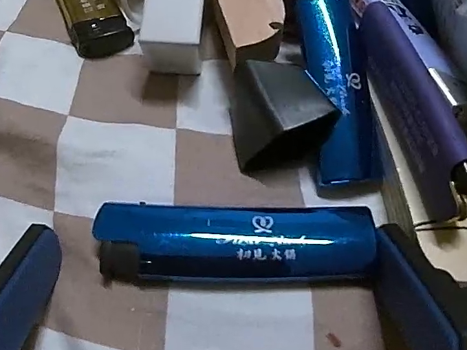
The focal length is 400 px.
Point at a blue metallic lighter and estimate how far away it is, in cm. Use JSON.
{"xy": [143, 240], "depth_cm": 10.2}
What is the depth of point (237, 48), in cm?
13.0
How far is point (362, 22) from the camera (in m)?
0.130
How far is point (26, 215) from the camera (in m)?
0.115
